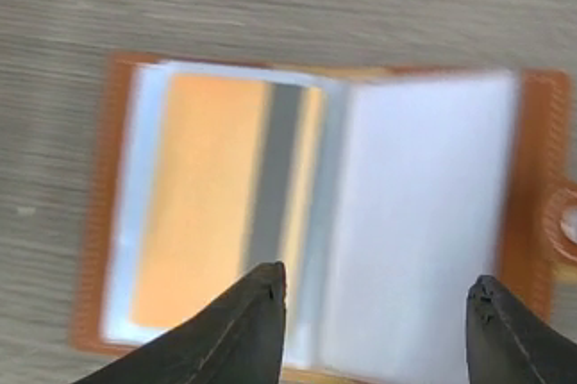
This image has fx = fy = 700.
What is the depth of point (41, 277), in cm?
24.4
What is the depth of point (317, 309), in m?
0.218
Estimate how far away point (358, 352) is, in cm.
20.9
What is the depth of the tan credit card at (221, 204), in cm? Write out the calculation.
Actual span ≈ 5.3 cm
Edge pixels: (151, 194), (306, 218)
Span in pixels = sqrt((306 - 151)^2 + (218 - 194)^2) = 157 px
Depth = focal length * actual span / span in pixels = 700 * 5.3 / 157 = 23.6 cm
